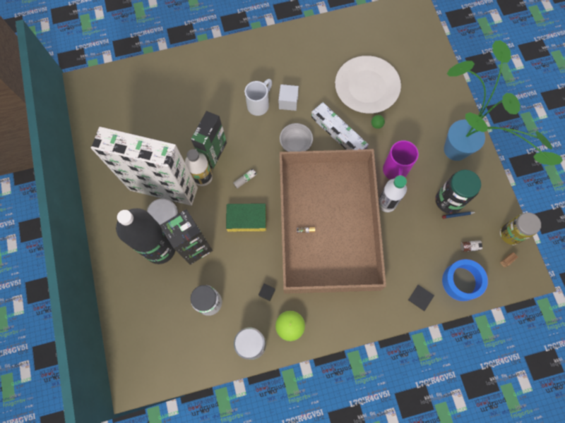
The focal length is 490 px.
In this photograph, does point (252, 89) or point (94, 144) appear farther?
point (252, 89)

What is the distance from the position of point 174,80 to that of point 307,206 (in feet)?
1.886

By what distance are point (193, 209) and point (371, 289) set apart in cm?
54.1

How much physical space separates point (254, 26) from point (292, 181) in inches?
59.42

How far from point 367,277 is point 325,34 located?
30.67 inches

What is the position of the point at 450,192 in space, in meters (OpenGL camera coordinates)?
(0.433, 0.050, -1.270)

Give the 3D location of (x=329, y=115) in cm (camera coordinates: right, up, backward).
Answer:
(13.7, 27.8, -143.2)

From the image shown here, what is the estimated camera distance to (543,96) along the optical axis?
247.0 centimetres

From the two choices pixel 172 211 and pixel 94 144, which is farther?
pixel 172 211

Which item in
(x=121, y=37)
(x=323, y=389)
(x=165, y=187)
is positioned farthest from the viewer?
(x=121, y=37)

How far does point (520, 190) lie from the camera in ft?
7.625

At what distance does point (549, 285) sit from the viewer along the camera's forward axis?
1.318 m

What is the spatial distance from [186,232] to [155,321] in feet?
0.990

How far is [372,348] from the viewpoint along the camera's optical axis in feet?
6.955

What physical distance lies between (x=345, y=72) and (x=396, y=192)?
0.465 m

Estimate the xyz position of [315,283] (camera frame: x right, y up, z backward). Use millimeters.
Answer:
(88, -193, -1324)

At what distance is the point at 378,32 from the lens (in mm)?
1560

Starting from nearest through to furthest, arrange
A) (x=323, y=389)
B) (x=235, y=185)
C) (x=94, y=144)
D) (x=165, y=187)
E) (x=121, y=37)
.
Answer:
(x=94, y=144) < (x=165, y=187) < (x=235, y=185) < (x=323, y=389) < (x=121, y=37)

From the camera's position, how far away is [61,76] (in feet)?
4.966

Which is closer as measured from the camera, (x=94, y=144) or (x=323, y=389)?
(x=94, y=144)

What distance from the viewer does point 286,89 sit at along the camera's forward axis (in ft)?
4.736

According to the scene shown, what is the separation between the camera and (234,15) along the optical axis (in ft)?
8.636

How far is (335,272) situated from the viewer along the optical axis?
1.332 metres
